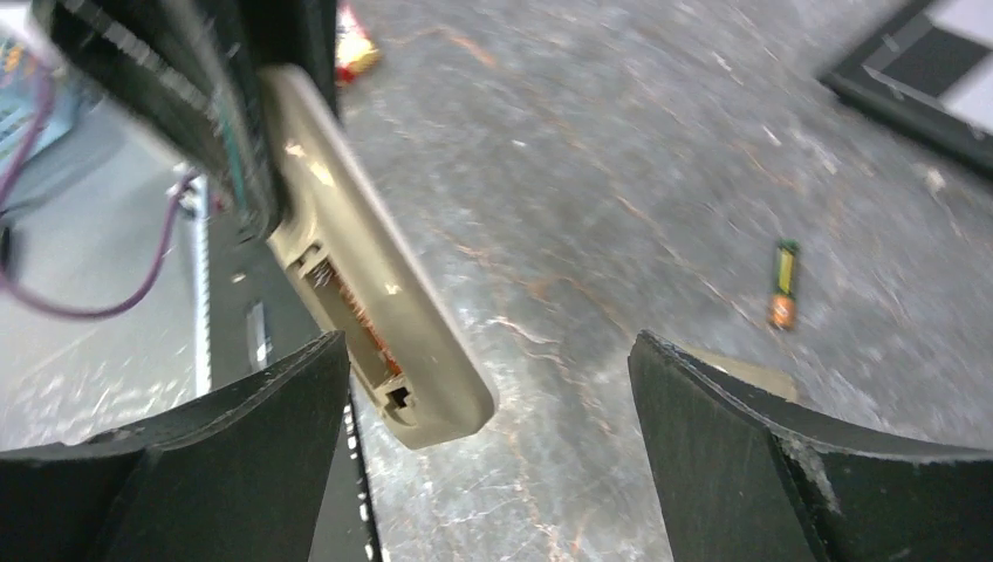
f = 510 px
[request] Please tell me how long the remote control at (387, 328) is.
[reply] I make the remote control at (387, 328) about 11.1 centimetres.
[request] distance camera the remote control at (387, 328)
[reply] It's roughly 15.6 centimetres from the lens.
